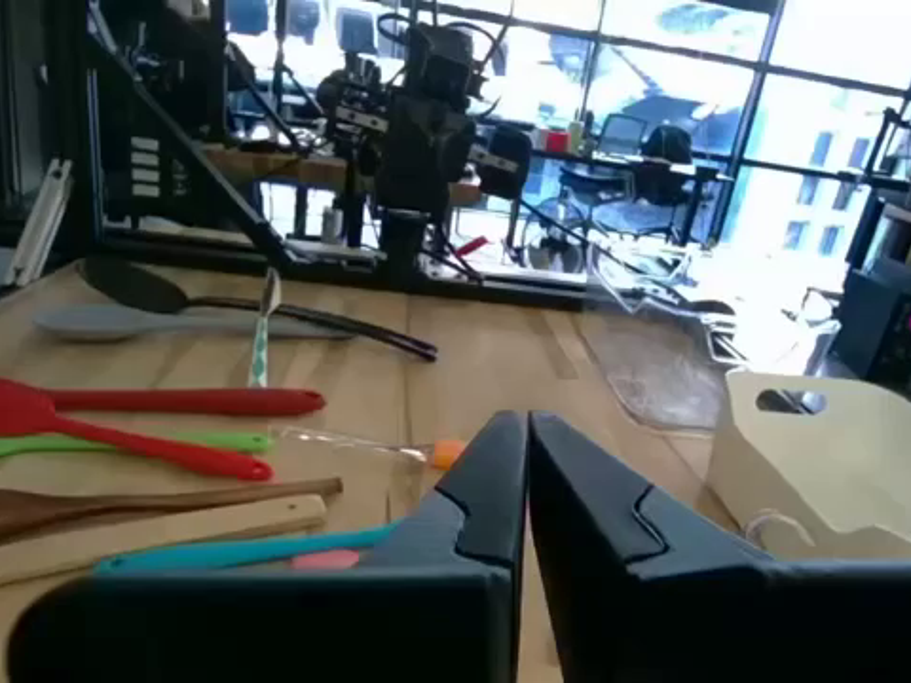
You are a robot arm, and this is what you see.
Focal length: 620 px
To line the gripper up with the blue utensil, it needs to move 139mm to the left.
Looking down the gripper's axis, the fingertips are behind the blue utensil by 158mm.
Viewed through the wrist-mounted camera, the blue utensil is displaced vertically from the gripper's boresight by 157mm down.
